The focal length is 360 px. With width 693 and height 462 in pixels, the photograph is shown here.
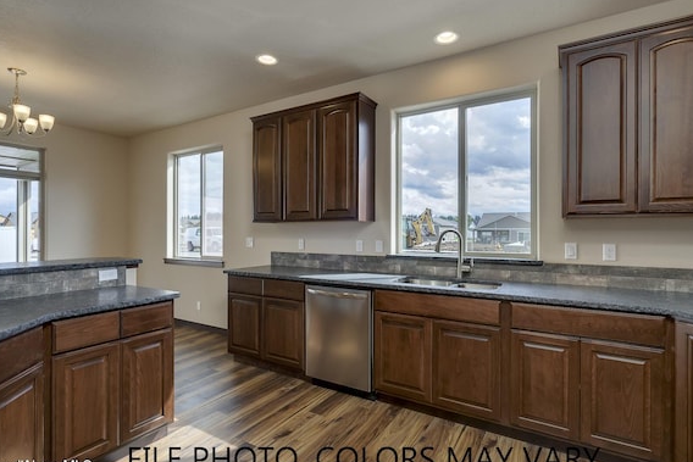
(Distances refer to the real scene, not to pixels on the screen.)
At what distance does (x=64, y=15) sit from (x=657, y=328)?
4012 millimetres

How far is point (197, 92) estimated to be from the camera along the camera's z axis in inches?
152

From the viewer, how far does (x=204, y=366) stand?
3.49 meters

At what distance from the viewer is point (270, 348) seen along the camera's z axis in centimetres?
331

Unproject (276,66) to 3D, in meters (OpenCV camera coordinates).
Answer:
(-0.62, -1.47, 3.24)

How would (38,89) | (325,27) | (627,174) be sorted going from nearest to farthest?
(627,174) → (325,27) → (38,89)

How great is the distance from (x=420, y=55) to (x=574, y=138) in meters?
1.40

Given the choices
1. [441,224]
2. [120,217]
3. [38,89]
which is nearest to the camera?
[441,224]

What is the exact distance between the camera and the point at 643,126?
6.79 ft

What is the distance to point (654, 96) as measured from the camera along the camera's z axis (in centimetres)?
203

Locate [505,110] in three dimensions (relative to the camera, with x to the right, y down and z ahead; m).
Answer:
(1.29, -0.98, 2.88)

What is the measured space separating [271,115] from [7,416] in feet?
9.70

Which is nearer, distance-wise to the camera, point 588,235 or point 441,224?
point 588,235

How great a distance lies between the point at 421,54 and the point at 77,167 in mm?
5033

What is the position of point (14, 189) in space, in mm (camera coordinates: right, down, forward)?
(-4233, -531, 4749)

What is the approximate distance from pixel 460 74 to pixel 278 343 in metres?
2.78

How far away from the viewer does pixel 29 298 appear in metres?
2.15

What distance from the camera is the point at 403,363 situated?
258 centimetres

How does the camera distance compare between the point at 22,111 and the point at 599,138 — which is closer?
the point at 599,138

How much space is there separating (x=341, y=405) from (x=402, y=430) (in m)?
0.54

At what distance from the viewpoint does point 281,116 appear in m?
3.60

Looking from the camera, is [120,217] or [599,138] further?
[120,217]

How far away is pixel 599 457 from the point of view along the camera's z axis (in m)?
2.02
